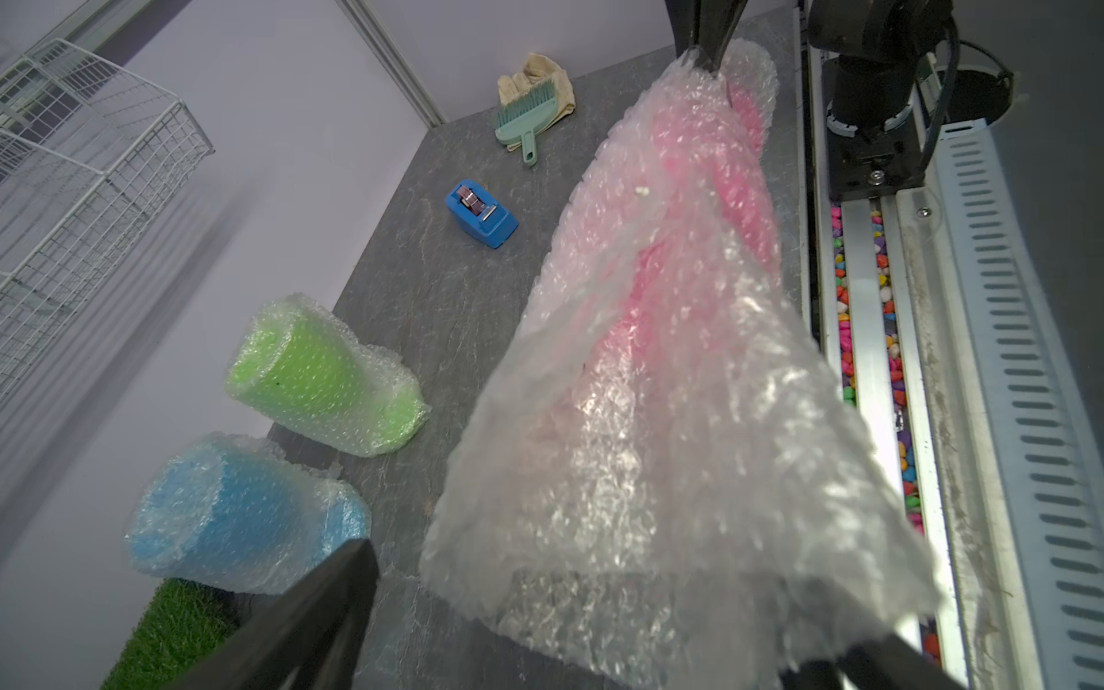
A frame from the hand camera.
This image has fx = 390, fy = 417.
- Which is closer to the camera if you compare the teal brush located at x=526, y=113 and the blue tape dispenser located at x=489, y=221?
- The blue tape dispenser, I think.
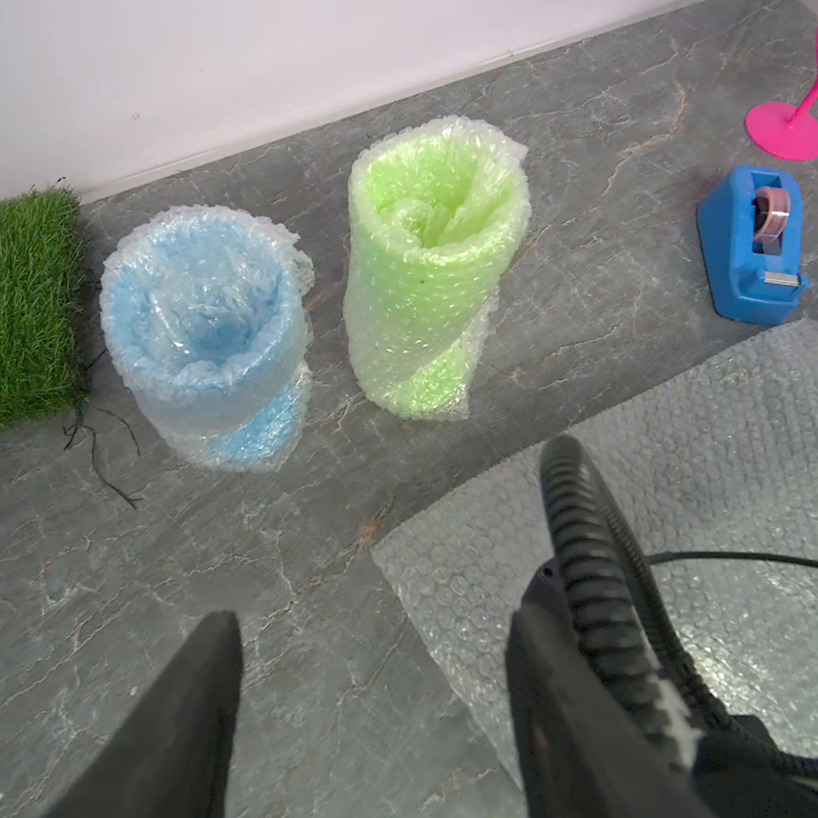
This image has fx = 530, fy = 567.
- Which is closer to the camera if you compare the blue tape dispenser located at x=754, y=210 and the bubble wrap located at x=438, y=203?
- The bubble wrap, I think.
